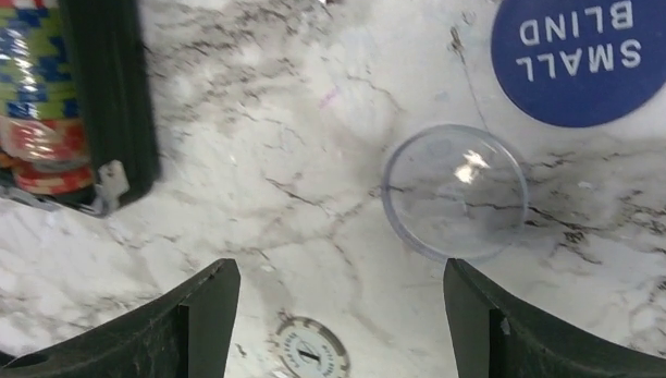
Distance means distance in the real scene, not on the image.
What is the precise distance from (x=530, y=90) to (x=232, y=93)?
115 mm

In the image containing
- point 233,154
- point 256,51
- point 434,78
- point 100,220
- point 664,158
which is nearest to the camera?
point 664,158

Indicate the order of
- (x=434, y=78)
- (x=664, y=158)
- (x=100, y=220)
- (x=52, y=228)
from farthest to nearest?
(x=52, y=228) → (x=100, y=220) → (x=434, y=78) → (x=664, y=158)

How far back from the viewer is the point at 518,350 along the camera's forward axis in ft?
0.253

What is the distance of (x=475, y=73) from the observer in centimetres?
14.5

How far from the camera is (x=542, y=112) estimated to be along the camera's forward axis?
13.6 cm

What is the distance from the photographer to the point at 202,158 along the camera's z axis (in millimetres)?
216

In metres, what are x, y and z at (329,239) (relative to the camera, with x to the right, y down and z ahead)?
(-0.001, 0.021, 0.198)

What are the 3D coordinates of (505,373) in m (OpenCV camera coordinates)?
(0.032, 0.034, 0.084)

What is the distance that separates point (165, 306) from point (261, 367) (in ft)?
0.547

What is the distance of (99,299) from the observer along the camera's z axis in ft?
1.026

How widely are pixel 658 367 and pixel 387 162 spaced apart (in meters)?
0.118

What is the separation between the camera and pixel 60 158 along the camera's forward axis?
20.0 cm

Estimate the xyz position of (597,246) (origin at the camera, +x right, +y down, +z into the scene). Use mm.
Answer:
(84, 18, 144)

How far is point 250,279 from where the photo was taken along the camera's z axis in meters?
0.231

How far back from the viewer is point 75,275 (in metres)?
0.315

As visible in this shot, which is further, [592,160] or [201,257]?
[201,257]

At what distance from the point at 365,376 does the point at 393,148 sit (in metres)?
0.114

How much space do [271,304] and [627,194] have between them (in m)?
0.161

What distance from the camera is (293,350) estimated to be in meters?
0.231

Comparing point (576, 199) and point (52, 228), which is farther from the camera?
point (52, 228)

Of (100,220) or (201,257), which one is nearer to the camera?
(201,257)
